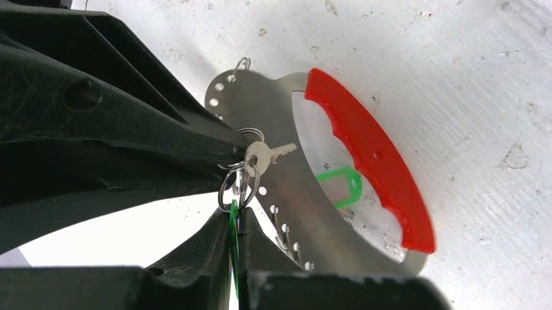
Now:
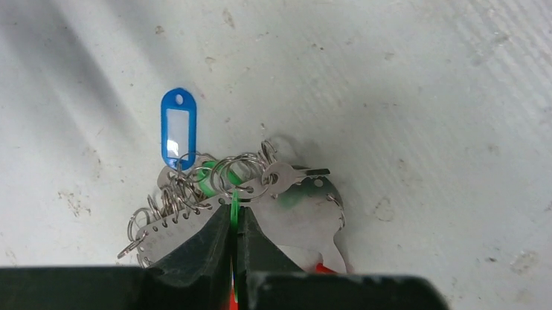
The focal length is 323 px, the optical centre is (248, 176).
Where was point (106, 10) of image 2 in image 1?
[209, 25]
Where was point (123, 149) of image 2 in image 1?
hidden
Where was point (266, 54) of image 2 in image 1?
[372, 32]
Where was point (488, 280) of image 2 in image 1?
out of view
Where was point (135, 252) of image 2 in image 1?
hidden
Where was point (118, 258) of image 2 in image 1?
hidden
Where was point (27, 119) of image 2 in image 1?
hidden
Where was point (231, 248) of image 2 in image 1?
on the gripper
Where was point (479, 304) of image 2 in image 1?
out of view
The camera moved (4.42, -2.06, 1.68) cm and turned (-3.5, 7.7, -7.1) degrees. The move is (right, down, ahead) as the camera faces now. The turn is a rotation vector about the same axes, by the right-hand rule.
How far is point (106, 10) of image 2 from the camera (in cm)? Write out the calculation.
Same point in image 1: (209, 25)
Lens distortion: small
With the camera's turn undone = (209, 25) rotated by (3.5, -7.7, 7.1) degrees = (184, -10)
Disparity in x = 184 - 106 = 78 px
Pixels from centre = 184 - 248 = -64 px
Depth = (focal length * move right - pixels from centre * move ahead) / disparity = (323 * 4.42 - (-64) * 1.68) / 78 = (1427.66 - (-107.52)) / 78 = 1535.18 / 78 = 19.7 cm
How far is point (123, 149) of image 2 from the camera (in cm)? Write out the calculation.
Same point in image 1: hidden, so can't triangulate
Depth ~ 21.9 cm
